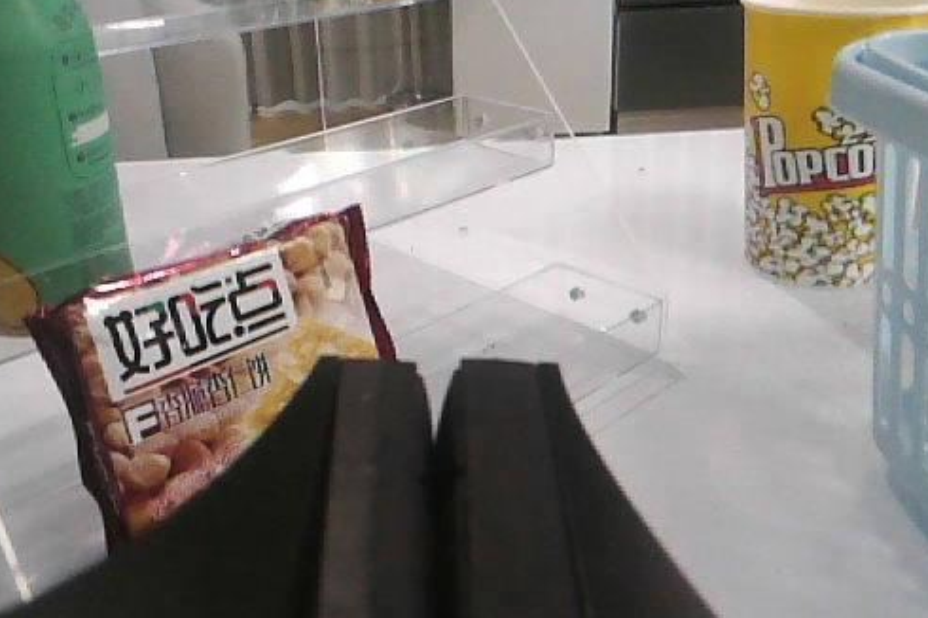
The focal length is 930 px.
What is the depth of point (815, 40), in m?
0.537
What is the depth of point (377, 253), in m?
0.691
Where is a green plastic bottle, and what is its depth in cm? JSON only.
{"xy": [2, 48], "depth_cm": 33.2}
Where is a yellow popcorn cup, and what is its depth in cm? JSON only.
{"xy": [809, 162], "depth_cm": 57.0}
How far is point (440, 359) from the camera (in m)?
0.540
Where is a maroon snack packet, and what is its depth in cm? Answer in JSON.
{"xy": [175, 361], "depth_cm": 34.8}
